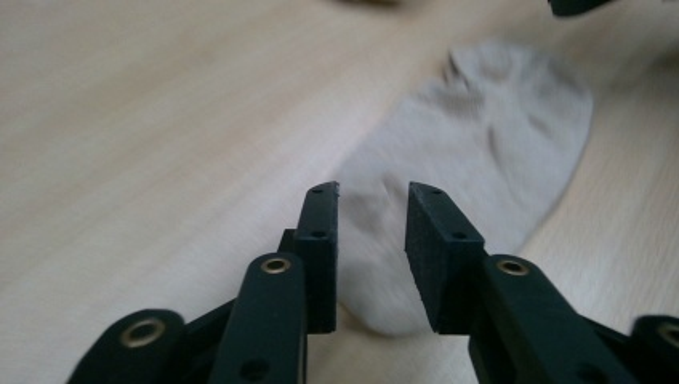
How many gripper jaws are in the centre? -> There are two gripper jaws.
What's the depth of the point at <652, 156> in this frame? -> 0.177 m
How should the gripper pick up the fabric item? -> Lower the open jaws around a fold of the fabric, close them gently to pinch it, then lift slowly.
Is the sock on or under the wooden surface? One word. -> On
